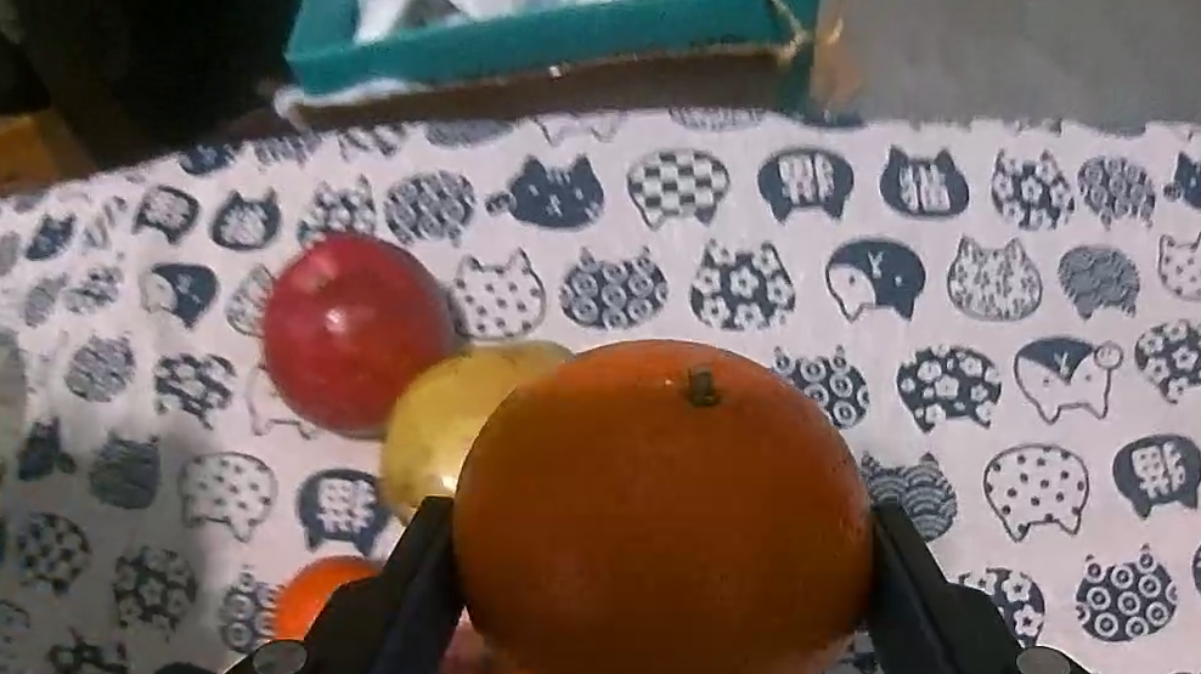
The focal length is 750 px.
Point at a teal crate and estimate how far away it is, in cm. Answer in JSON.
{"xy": [703, 16], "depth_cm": 43.6}
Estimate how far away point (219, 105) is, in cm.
77.4
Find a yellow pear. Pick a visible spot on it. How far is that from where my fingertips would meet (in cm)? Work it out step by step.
Where the fingertips would meet: pixel (666, 534), depth: about 12.9 cm
Yellow pear: pixel (446, 405), depth: about 20.7 cm
Ahead = object depth - fingertip depth = 20.7 - 12.9 = 7.8 cm
Right of the fingertips: about -6.2 cm
Down from the fingertips: about -1.5 cm
Straight-line distance = sqrt(ahead^2 + right^2 + down^2) = sqrt(7.8^2 + (-6.2)^2 + (-1.5)^2) = 10.1 cm
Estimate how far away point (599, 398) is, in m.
0.10
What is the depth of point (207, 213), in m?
0.32
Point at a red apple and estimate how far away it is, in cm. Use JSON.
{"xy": [351, 323], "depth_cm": 22.8}
